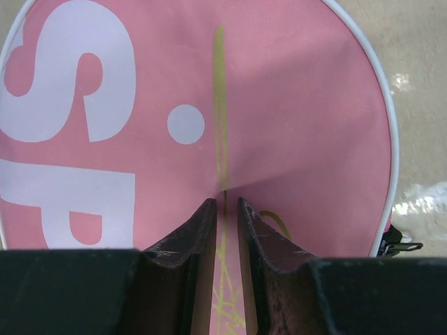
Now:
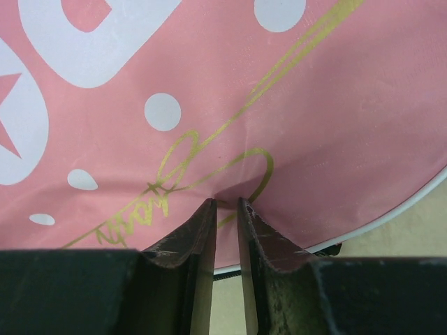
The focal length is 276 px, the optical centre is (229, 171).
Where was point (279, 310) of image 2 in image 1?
on the gripper
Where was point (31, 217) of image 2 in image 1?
out of view
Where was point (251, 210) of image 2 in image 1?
on the gripper
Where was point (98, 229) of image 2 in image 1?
out of view
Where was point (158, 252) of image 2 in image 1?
on the gripper
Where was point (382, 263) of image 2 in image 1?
on the gripper
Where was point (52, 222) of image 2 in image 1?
out of view
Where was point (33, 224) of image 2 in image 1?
out of view
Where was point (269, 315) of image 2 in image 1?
on the gripper
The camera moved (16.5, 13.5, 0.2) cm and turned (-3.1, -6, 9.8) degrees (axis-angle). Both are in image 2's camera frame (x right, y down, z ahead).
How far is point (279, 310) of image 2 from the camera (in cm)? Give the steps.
Match in image 1: it moves with the camera, so can't triangulate
Depth: about 4.7 cm
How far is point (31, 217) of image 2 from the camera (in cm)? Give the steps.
Match in image 1: out of view, so can't triangulate
Depth: about 19.4 cm
